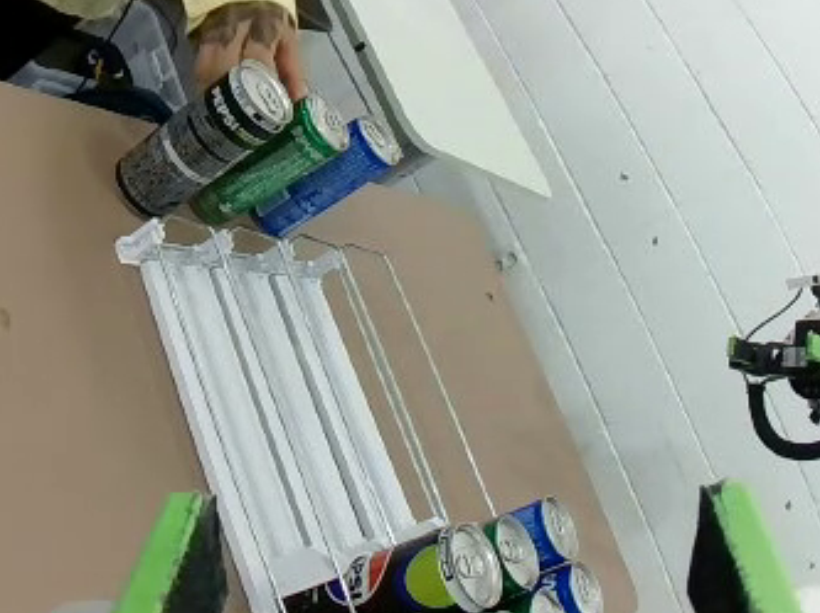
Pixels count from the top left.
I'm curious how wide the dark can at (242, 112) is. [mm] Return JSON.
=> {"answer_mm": 52}
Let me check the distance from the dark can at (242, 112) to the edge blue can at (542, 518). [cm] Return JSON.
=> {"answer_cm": 35.8}
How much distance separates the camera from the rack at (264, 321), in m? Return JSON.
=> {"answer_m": 0.708}
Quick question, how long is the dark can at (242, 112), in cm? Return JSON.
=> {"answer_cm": 14.3}
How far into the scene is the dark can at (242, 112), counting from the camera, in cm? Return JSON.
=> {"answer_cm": 60.0}
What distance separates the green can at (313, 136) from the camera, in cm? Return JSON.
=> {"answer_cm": 67.2}
